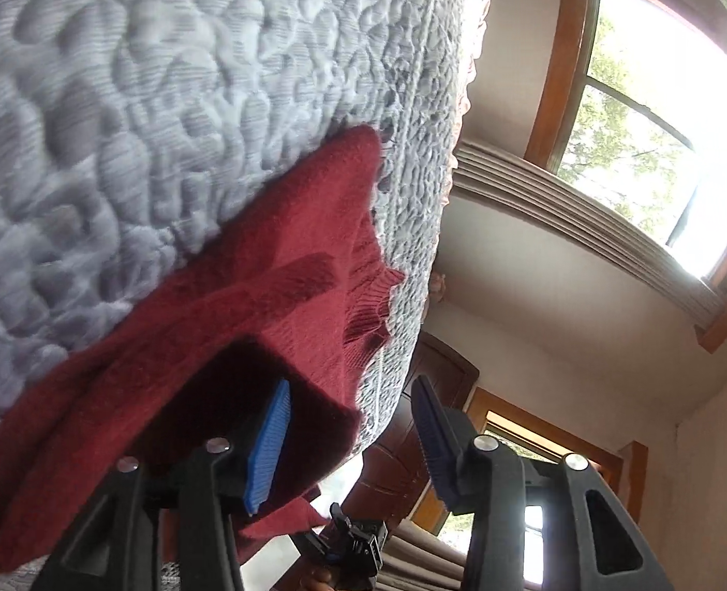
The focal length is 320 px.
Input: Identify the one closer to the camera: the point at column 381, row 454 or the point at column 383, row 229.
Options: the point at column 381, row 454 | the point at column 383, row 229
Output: the point at column 383, row 229
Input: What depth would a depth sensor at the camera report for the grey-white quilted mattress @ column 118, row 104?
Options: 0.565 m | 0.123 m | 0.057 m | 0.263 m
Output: 0.057 m
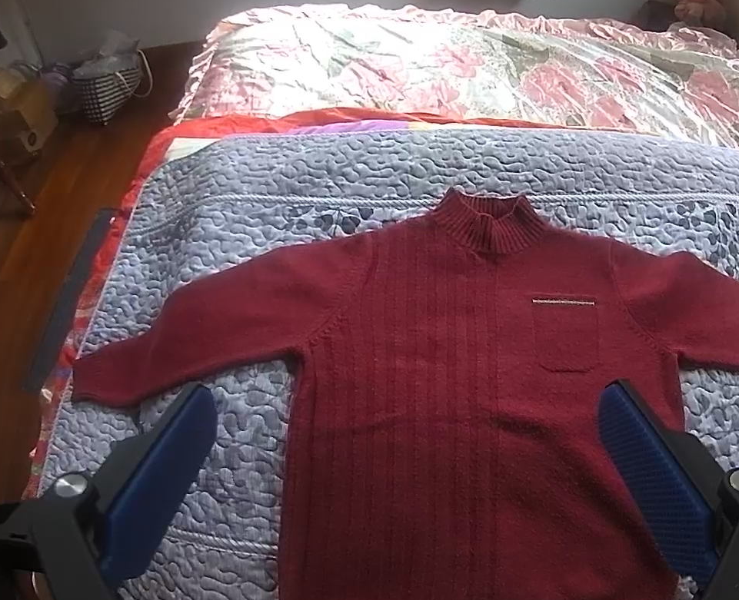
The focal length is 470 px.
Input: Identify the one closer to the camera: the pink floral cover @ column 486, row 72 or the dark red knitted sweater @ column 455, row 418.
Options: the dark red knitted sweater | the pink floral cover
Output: the dark red knitted sweater
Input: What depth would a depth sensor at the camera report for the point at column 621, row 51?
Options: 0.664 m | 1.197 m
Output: 1.197 m
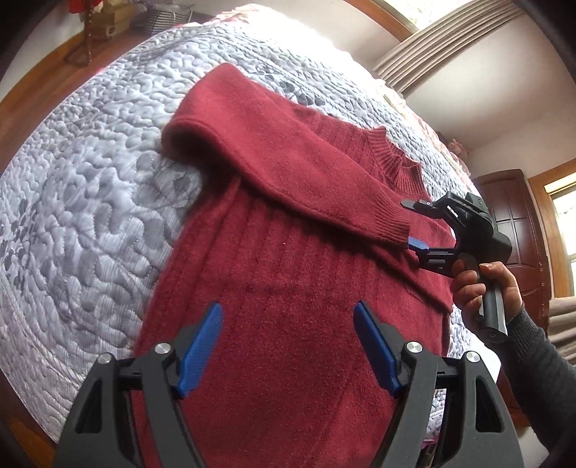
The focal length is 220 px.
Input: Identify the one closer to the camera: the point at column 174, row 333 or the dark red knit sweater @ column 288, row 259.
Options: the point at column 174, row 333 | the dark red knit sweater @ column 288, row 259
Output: the point at column 174, row 333
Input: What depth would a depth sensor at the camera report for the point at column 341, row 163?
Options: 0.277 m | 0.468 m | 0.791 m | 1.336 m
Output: 0.277 m
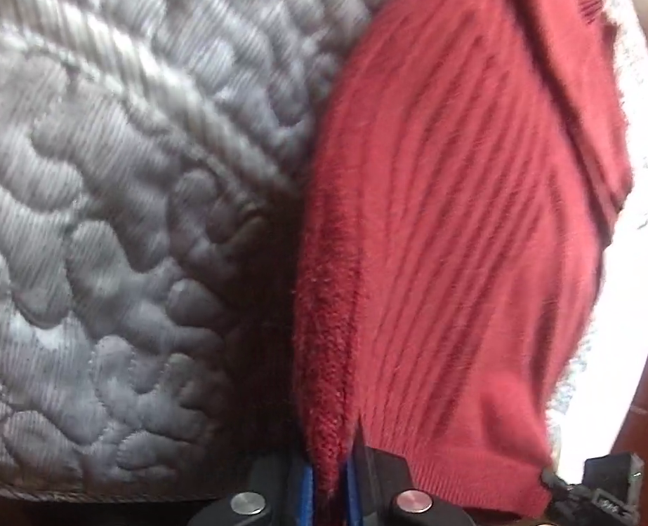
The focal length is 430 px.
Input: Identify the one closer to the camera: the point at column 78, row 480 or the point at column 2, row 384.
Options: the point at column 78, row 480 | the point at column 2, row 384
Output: the point at column 2, row 384
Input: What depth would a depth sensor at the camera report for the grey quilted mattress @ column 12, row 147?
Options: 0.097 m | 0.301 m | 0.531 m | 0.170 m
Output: 0.097 m
